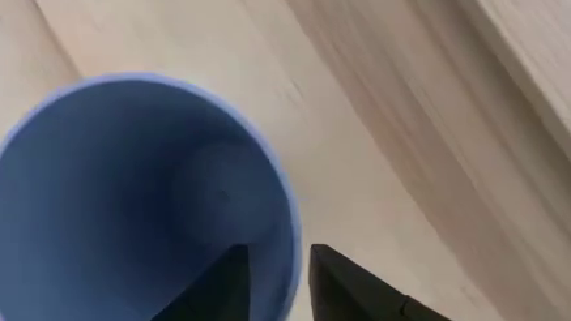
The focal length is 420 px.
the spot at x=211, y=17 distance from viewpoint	0.224 m.
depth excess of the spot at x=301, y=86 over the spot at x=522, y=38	0.047 m.
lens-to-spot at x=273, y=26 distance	0.223 m.
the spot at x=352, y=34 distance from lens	0.221 m.
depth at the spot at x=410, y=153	0.218 m.
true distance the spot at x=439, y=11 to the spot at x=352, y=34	0.043 m.
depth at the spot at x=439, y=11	0.219 m.
